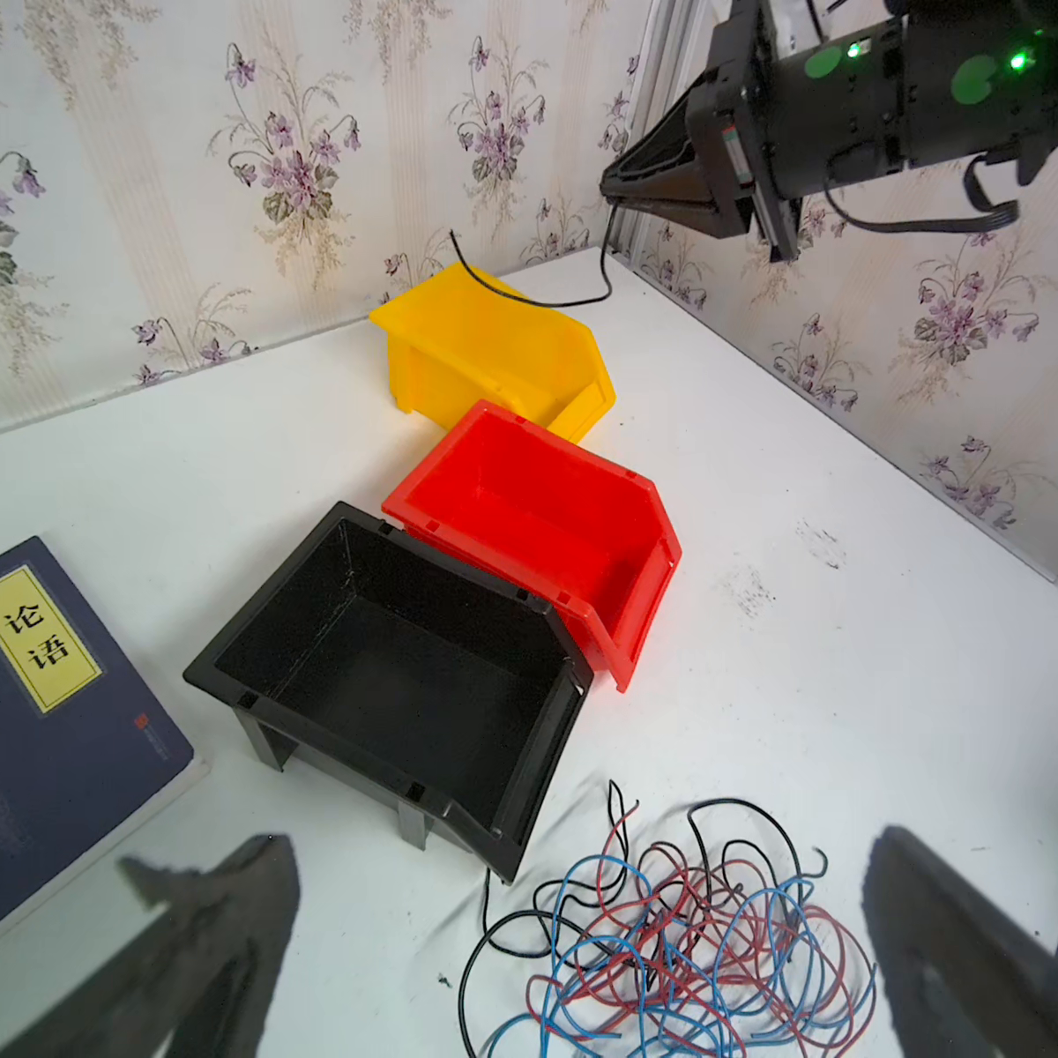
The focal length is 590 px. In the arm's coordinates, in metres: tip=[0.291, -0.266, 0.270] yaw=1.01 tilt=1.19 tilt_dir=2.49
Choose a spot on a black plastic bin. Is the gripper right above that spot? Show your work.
Black plastic bin: pixel (395, 666)
Going straight down, the gripper lands at: (474, 1002)
Error right in the image ~ -0.068 m
Error up in the image ~ 0.158 m
Image right, in the arm's axes = (cos(yaw), sin(yaw)) = (cos(1.01), sin(1.01)) = (0.532, 0.847)
Image up, in the arm's axes = (-sin(yaw), cos(yaw)) = (-0.847, 0.532)
Move = error right * image right + error up * image up = -0.068 * (0.532, 0.847) + 0.158 * (-0.847, 0.532) = (-0.170, 0.026) m
Goal = tip + move = (0.291, -0.266) + (-0.170, 0.026) = (0.121, -0.240) m
Distance to move = sqrt((-0.170)**2 + 0.026**2) = 0.172 m
Lined up (within 0.02 m)? 0.172 >= 0.02, so no
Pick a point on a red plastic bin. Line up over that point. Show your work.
Red plastic bin: pixel (548, 516)
Going straight down, the gripper lands at: (474, 1002)
Error right in the image ~ 0.025 m
Error up in the image ~ 0.284 m
Image right, in the arm's axes = (cos(yaw), sin(yaw)) = (cos(1.01), sin(1.01)) = (0.532, 0.847)
Image up, in the arm's axes = (-sin(yaw), cos(yaw)) = (-0.847, 0.532)
Move = error right * image right + error up * image up = 0.025 * (0.532, 0.847) + 0.284 * (-0.847, 0.532) = (-0.227, 0.172) m
Goal = tip + move = (0.291, -0.266) + (-0.227, 0.172) = (0.064, -0.094) m
Distance to move = sqrt((-0.227)**2 + 0.172**2) = 0.285 m
Lined up before moving (within 0.02 m)? 0.285 >= 0.02, so no
